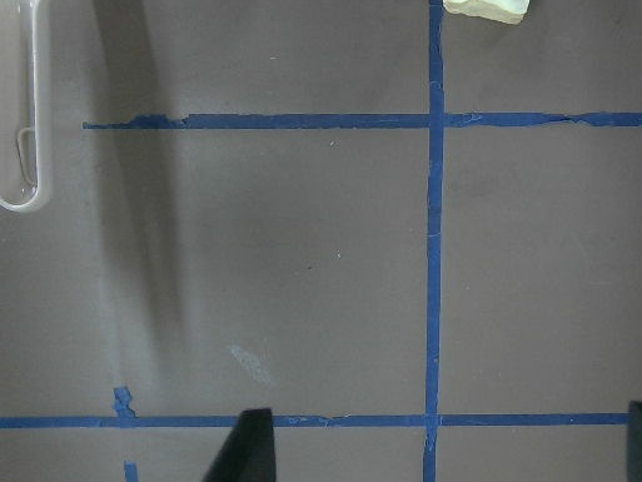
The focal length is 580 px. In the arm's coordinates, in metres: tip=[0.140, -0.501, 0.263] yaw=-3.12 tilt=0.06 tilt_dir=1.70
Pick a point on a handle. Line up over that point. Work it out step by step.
Handle: pixel (26, 155)
Spot straight below the gripper: (417, 224)
Offset right in the image ≈ -0.231 m
Offset up in the image ≈ 0.062 m
Image right, in the arm's axes = (cos(yaw), sin(yaw)) = (cos(-3.12), sin(-3.12)) = (-1.000, -0.022)
Image up, in the arm's axes = (-sin(yaw), cos(yaw)) = (0.022, -1.000)
Move = offset right × image right + offset up × image up = -0.231 × (-1.000, -0.022) + 0.062 × (0.022, -1.000) = (0.232, -0.057) m
Goal = tip + move = (0.140, -0.501) + (0.232, -0.057) = (0.372, -0.558) m
Length of the move = √(0.232² + (-0.057)²) = 0.239 m
Already lined up (within 0.02 m)? 0.239 ≥ 0.02, so no
